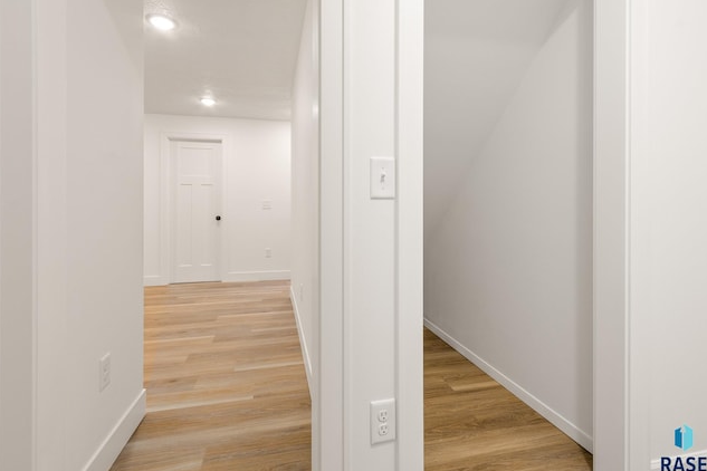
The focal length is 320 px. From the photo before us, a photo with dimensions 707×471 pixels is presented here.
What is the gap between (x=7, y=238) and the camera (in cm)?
83

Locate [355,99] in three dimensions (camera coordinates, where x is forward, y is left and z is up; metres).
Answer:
(0.97, -0.01, 0.41)

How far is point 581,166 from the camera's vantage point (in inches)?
56.8

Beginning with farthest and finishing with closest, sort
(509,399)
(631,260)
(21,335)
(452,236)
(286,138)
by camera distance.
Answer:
(286,138) → (452,236) → (509,399) → (631,260) → (21,335)

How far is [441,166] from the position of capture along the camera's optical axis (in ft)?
7.40

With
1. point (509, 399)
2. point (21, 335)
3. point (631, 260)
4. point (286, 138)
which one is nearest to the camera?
point (21, 335)

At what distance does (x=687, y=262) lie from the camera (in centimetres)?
124

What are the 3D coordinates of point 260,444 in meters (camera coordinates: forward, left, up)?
(1.45, 0.42, -0.95)

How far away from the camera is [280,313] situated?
334 centimetres

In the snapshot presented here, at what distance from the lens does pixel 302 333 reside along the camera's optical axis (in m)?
2.45

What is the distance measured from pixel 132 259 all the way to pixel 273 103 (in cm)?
311

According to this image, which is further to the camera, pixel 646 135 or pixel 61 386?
pixel 646 135

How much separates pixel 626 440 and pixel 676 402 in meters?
0.32

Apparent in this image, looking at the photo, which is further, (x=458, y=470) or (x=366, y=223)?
(x=458, y=470)

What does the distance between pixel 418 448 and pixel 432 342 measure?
170cm

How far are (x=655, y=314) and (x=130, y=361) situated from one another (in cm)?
221

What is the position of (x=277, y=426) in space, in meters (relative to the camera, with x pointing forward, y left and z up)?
(1.58, 0.37, -0.94)

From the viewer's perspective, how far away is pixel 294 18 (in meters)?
2.28

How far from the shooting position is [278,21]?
2.31m

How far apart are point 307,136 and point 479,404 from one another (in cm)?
182

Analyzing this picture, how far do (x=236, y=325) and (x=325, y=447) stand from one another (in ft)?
7.47

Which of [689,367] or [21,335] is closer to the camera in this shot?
[21,335]

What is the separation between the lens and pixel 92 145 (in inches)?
45.8
